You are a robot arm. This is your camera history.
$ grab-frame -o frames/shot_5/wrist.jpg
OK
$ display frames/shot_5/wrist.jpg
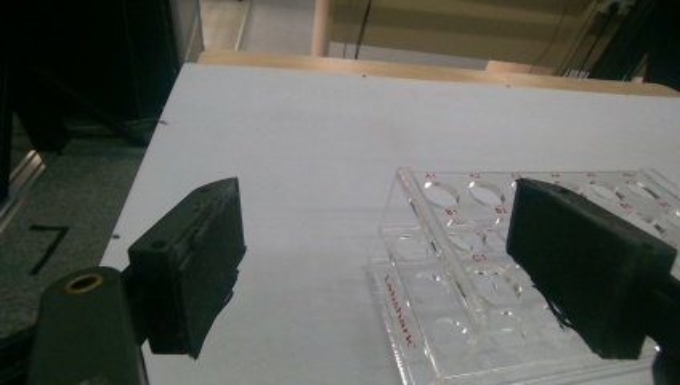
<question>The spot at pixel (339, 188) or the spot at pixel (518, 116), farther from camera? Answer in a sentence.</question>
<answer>The spot at pixel (518, 116) is deeper.</answer>
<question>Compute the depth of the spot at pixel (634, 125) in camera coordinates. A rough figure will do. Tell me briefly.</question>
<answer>Roughly 42cm.</answer>
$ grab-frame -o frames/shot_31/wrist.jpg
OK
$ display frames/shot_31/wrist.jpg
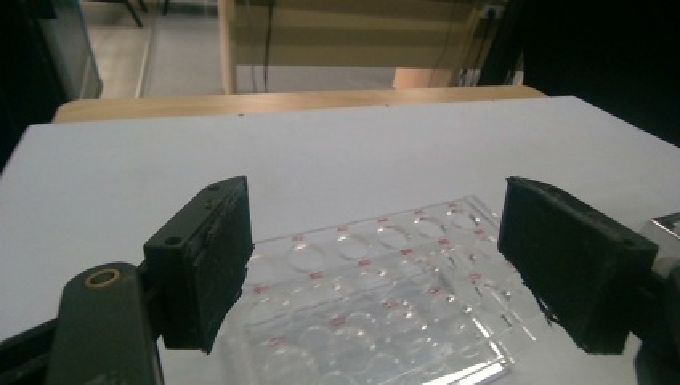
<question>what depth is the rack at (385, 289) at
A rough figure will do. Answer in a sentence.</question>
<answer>I'd say 16cm.</answer>
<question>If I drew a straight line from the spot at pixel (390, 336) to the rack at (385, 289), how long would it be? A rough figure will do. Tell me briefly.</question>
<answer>Best guess: 2cm.</answer>
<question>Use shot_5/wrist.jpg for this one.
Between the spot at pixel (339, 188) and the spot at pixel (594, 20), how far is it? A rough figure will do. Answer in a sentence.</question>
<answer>They're about 186cm apart.</answer>
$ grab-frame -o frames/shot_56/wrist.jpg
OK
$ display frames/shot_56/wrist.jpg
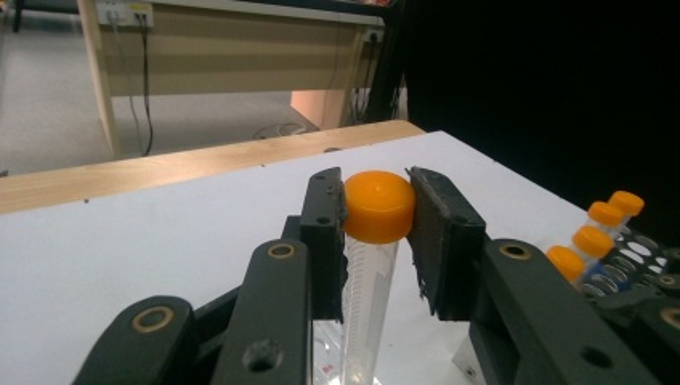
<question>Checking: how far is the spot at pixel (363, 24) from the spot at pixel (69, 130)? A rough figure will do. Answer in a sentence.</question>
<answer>The distance is about 157cm.</answer>
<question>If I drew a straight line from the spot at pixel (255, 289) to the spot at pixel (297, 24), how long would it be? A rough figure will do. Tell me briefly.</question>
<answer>Approximately 171cm.</answer>
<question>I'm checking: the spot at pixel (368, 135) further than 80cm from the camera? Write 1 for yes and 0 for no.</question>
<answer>0</answer>
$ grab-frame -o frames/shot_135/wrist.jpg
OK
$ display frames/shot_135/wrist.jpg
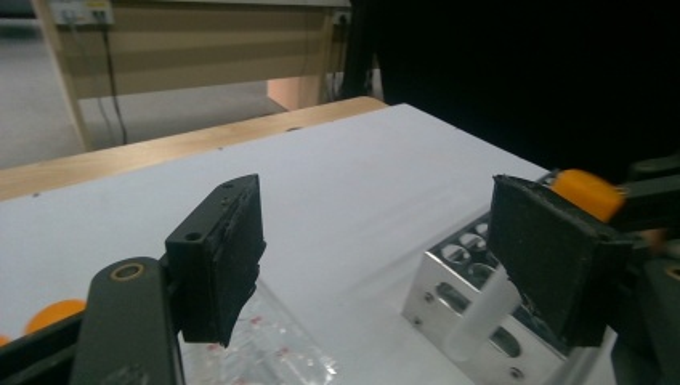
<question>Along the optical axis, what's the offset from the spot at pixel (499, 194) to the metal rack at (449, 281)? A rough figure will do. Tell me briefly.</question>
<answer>Just about 14cm.</answer>
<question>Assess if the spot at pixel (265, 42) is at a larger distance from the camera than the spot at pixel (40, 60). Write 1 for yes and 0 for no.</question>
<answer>0</answer>
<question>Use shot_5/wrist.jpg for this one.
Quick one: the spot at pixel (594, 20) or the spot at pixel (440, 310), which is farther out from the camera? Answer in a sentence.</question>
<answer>The spot at pixel (594, 20) sits farther back.</answer>
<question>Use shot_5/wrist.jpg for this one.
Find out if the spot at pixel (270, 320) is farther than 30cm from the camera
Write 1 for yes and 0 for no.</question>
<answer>0</answer>
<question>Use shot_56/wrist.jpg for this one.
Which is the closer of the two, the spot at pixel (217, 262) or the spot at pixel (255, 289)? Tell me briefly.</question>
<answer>Should be the spot at pixel (255, 289).</answer>
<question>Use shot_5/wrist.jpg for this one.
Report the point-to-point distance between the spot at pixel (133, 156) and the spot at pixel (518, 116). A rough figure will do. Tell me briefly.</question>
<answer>roughly 134cm</answer>
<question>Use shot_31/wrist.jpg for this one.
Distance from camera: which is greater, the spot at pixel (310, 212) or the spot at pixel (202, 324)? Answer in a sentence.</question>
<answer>The spot at pixel (310, 212) is the farther one.</answer>
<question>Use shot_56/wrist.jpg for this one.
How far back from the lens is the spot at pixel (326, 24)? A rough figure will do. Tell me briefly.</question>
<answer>Looks like 165cm.</answer>
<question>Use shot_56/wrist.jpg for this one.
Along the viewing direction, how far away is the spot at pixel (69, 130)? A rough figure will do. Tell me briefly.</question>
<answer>Close to 174cm.</answer>
